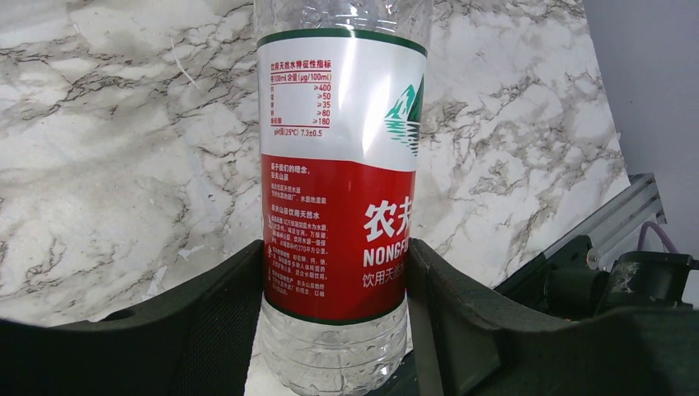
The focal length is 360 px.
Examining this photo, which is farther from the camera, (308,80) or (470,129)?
(470,129)

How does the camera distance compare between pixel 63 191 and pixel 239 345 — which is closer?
pixel 239 345

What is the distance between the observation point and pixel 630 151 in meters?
0.593

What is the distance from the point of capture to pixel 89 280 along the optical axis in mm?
235

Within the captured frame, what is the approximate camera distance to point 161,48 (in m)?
0.261

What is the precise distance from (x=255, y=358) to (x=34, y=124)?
8.75 inches

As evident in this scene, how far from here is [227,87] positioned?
282mm

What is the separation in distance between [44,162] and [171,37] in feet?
0.400

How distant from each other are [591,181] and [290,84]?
0.549m

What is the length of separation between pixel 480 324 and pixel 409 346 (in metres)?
0.310

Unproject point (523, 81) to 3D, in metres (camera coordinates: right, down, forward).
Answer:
(0.217, -0.155, 0.453)

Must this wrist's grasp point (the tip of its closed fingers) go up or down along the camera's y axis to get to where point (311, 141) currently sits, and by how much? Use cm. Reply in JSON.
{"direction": "up", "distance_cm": 3.7}

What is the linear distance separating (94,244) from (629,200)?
2.279 feet

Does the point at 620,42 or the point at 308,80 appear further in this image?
the point at 620,42

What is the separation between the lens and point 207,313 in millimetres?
84

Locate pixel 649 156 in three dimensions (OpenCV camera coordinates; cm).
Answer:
(48.6, -7.6, 57.8)

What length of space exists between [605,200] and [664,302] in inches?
9.60

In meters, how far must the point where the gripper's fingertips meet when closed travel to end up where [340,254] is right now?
0.037

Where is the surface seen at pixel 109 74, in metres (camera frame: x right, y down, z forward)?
(-0.169, -0.089, 0.245)

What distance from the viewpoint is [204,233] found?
270mm

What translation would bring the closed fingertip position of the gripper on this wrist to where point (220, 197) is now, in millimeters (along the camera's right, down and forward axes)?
(-95, -22, 127)

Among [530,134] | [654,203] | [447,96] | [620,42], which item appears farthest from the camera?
[654,203]

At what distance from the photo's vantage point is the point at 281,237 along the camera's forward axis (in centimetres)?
11.7

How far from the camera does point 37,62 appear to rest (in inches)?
8.96

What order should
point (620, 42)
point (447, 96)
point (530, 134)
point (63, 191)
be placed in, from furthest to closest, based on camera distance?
point (620, 42) → point (530, 134) → point (447, 96) → point (63, 191)

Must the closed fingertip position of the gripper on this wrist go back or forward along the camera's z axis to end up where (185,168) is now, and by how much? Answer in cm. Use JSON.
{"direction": "forward", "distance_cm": 11.6}

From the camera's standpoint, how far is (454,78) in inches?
15.66
